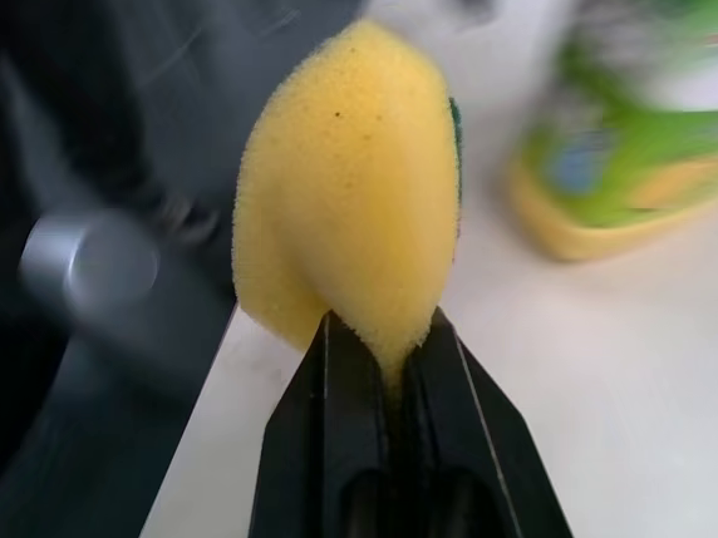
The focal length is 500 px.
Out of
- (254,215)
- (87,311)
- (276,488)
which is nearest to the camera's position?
(276,488)

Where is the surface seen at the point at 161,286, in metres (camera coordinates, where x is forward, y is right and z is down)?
(0.412, -0.165, 0.015)

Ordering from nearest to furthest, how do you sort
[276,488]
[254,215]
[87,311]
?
[276,488]
[254,215]
[87,311]

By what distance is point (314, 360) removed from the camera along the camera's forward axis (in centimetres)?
6.8

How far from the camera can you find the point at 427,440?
0.061 meters

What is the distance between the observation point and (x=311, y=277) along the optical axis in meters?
0.080

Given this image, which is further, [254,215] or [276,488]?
[254,215]

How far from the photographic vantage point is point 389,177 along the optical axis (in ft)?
0.222

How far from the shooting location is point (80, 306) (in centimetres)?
36.3

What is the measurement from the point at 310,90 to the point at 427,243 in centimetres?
3.0

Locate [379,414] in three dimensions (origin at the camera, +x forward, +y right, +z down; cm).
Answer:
(6.3, 0.3, 1.9)

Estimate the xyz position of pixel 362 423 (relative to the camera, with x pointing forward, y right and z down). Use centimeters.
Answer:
(6.2, 0.0, 1.9)

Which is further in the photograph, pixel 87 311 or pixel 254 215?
pixel 87 311

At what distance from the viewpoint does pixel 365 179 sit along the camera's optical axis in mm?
68

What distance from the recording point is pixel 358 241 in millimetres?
70

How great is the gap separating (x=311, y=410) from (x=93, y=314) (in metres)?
0.361

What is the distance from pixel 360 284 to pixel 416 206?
1.3cm

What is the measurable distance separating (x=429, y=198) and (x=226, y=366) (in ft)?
0.538

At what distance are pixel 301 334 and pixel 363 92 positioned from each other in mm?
46

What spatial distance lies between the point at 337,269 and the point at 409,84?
0.029m

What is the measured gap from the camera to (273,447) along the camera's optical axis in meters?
0.061

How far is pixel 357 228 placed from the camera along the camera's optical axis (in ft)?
0.228
